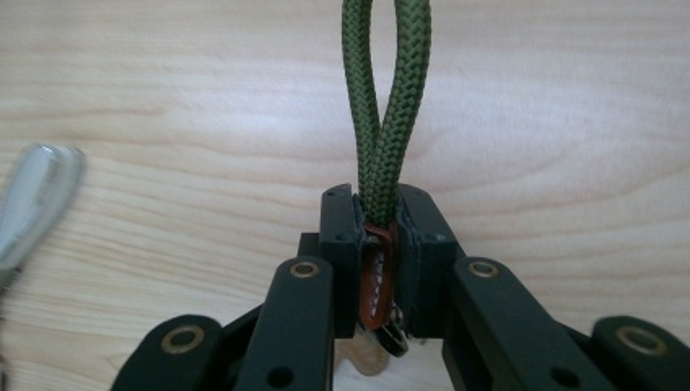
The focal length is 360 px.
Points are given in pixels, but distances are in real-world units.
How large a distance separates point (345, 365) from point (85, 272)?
142 millimetres

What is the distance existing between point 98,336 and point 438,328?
0.18 m

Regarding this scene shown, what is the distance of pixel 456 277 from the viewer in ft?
0.23

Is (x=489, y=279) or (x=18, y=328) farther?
(x=18, y=328)

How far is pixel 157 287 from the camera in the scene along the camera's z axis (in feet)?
0.57

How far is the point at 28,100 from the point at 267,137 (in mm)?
139

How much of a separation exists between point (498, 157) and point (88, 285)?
209 mm

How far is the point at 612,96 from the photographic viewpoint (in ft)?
0.45

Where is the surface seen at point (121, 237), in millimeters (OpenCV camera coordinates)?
(-113, 21, 178)

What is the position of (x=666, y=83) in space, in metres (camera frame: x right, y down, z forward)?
(0.121, -0.042, 0.132)

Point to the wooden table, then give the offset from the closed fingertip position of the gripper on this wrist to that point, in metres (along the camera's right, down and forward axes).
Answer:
[161, 98], offset (-0.099, -0.054, 0.061)

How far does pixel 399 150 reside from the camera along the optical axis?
0.09 m

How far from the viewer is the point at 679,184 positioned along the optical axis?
5.18 inches

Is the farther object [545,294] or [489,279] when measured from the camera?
[545,294]

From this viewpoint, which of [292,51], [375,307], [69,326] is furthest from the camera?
[69,326]

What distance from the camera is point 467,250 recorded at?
0.15 meters

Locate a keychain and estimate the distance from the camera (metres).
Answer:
(375,282), 0.093 metres

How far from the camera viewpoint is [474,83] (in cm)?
14.6

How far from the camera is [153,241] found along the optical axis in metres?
0.17
